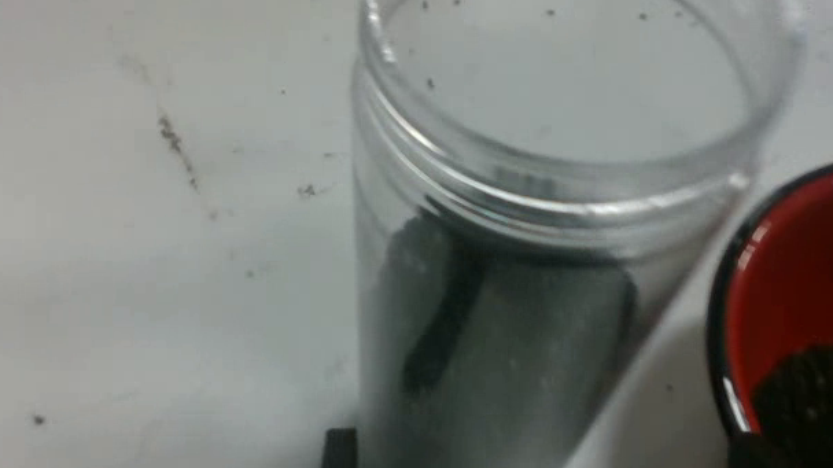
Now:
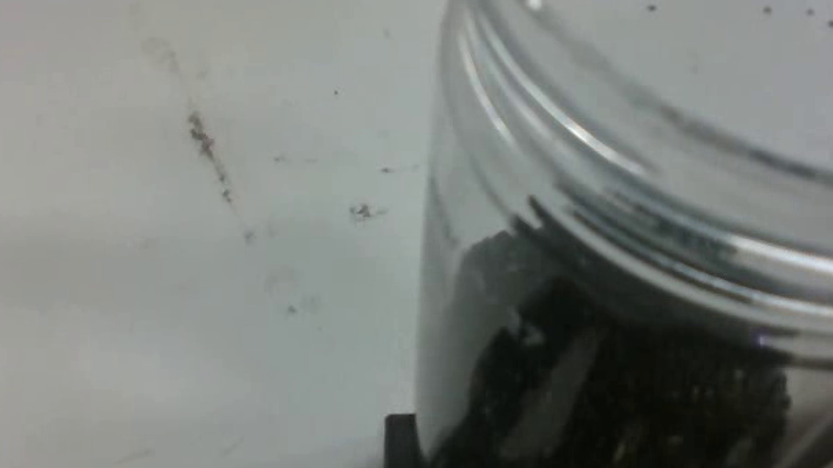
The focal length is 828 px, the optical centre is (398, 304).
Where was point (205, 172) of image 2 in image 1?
[174, 164]
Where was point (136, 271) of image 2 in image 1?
[119, 249]
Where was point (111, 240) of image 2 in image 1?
[98, 225]
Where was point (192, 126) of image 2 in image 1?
[162, 127]
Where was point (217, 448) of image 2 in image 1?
[192, 387]
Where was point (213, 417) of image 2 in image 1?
[188, 363]
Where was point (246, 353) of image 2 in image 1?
[213, 311]
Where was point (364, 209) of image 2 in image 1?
[309, 188]
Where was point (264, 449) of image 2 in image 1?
[231, 386]
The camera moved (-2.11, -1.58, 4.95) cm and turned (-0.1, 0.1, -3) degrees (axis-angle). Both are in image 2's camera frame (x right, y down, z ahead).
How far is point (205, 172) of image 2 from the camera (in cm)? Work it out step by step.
In image 1: (174, 164)
Lens distortion: small
Corrected for the turn = (174, 164) rotated by (0.1, -0.1, 3) degrees = (180, 151)
Disparity in x = 180 − 205 = -25 px
Pixels from centre = 180 − 398 = -218 px
Depth = (focal length × move right − pixels from centre × move ahead) ÷ disparity = (828 × (-2.11) − (-218) × 4.95) ÷ (-25) = (-1747.08 − (-1079.1)) ÷ (-25) = -667.98 ÷ (-25) = 26.7 cm
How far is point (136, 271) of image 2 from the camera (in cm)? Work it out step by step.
In image 1: (119, 249)
Lens distortion: small
Corrected for the turn = (119, 249) rotated by (0.1, -0.1, 3) degrees = (121, 233)
Disparity in y = 233 − 271 = -38 px
Pixels from centre = 233 − 304 = -71 px
Depth = (focal length × move down − pixels from centre × move ahead) ÷ disparity = (828 × (-1.58) − (-71) × 4.95) ÷ (-38) = (-1308.24 − (-351.45)) ÷ (-38) = -956.79 ÷ (-38) = 25.2 cm
